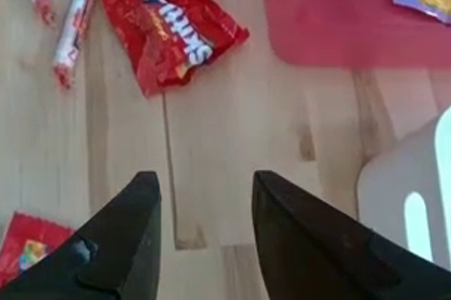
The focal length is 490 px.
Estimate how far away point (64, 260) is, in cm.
6.6
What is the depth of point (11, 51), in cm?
27.7
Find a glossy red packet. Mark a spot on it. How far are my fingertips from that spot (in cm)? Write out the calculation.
Where the fingertips would meet: at (219, 198), depth ≈ 10.9 cm
Glossy red packet: at (176, 30), depth ≈ 27.5 cm
Forward = object depth − fingertip depth = 27.5 − 10.9 = 16.6 cm
Right of the fingertips ≈ -0.8 cm
Down from the fingertips ≈ -6.6 cm
Total distance = √(forward² + right² + down²) = √(16.6² + (-0.8)² + (-6.6)²) = 17.9 cm
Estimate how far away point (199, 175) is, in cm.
27.2
